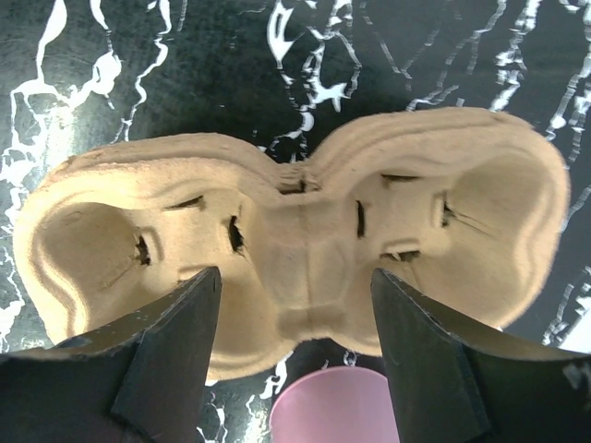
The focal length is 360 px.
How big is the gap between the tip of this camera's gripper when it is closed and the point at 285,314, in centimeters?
2.2

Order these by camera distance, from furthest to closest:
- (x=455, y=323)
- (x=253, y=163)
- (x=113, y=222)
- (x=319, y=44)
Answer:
(x=319, y=44) → (x=113, y=222) → (x=253, y=163) → (x=455, y=323)

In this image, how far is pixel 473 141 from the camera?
13.1 cm

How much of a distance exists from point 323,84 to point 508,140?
97 mm

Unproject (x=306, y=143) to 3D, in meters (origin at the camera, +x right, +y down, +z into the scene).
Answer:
(0.004, -0.045, 0.201)

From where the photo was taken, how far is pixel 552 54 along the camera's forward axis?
19.7cm

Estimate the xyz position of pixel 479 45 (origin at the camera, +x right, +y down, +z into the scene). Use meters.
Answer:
(0.096, -0.096, 0.191)

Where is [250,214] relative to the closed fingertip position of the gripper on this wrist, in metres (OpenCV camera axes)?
(-0.019, -0.024, 0.009)

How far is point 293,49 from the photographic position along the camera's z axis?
18.2cm

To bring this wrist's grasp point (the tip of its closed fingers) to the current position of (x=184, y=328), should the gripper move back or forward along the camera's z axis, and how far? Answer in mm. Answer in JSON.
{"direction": "back", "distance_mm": 48}

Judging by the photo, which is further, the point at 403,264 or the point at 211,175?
the point at 403,264

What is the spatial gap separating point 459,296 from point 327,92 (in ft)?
0.41

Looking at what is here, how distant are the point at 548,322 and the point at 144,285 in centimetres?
28.5

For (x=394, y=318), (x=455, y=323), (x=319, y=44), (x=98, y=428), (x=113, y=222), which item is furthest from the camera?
(x=319, y=44)

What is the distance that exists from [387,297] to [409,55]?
0.442 ft

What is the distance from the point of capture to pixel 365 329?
0.17 meters

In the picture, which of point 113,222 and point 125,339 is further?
point 113,222

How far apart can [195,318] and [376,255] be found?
0.359ft

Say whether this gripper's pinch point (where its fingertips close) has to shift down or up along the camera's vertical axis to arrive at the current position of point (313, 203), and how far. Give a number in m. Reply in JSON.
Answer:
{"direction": "up", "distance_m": 0.028}

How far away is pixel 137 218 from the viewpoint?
16.8 cm

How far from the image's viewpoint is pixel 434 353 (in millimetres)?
79

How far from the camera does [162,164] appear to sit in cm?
11.8

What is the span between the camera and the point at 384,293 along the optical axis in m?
0.12

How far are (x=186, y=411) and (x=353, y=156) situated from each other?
0.10 metres

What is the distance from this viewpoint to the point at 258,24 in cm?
17.6

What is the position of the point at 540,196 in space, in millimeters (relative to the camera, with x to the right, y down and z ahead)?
(98, -12, 145)
